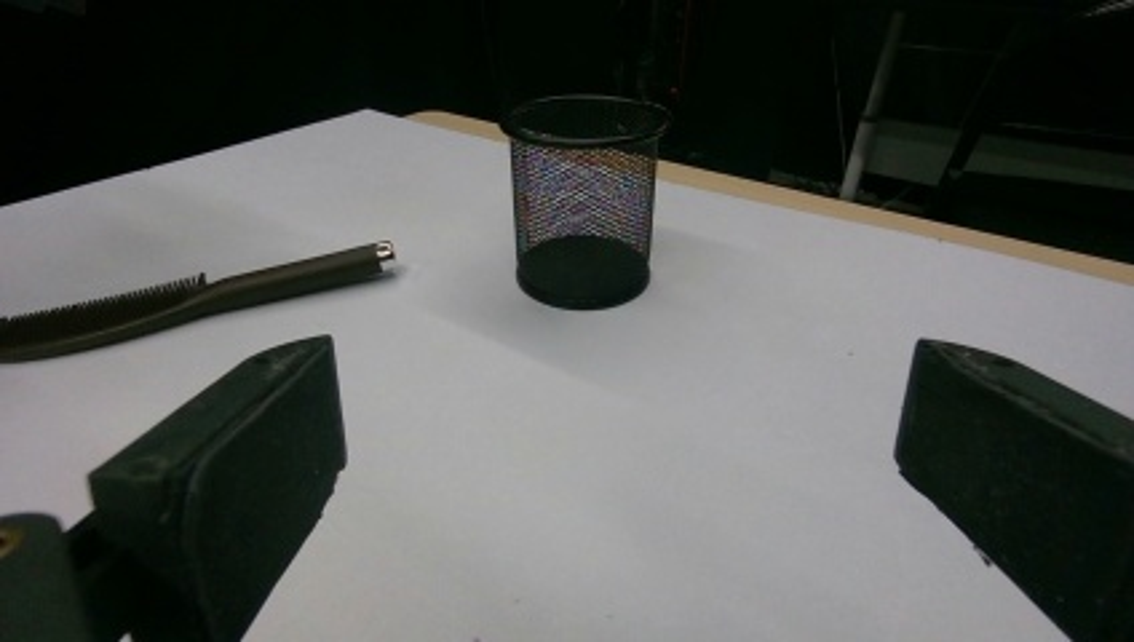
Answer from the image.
What depth does the camera see the comb seen at 172,300 at?
[A] 32.3 cm
[B] 22.8 cm
[C] 64.8 cm
[D] 45.7 cm
Answer:
A
Longest visible extent of the cup seen at 584,201?
[A] 36.3 cm
[B] 21.5 cm
[C] 12.7 cm
Answer:
C
The cup seen at 584,201 is how far from the camera?
[A] 52.3 cm
[B] 29.6 cm
Answer:
B
Find the true width of the cup seen at 584,201.
[A] 7.5 cm
[B] 12.8 cm
Answer:
A
